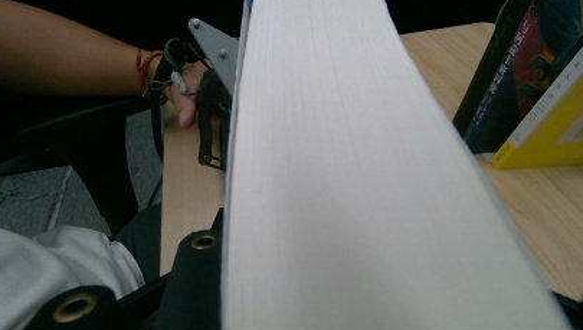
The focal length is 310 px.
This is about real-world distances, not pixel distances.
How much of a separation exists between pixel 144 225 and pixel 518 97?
0.45 m

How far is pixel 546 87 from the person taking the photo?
29.6 centimetres

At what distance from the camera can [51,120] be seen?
36.6cm

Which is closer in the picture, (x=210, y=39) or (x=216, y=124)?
(x=210, y=39)

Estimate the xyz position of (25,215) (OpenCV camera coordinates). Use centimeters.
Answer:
(-87.7, 16.6, 101.9)

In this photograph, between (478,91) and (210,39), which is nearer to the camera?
(210,39)

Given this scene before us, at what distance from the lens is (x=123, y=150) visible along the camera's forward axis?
476mm

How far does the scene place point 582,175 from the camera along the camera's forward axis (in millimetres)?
340

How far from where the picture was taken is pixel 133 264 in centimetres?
34.9

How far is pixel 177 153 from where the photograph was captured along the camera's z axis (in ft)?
1.24

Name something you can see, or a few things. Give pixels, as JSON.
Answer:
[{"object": "white page block", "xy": [331, 172]}]

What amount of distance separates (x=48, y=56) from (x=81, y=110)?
6.7cm

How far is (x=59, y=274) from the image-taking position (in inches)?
10.67

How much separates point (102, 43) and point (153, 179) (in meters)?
0.85

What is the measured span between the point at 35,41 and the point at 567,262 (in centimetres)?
56.1

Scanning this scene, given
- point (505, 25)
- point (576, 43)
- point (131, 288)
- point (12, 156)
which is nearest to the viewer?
point (576, 43)

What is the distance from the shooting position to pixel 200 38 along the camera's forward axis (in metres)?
0.24

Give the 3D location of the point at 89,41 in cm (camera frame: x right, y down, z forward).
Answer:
(-22.4, -13.8, 34.5)
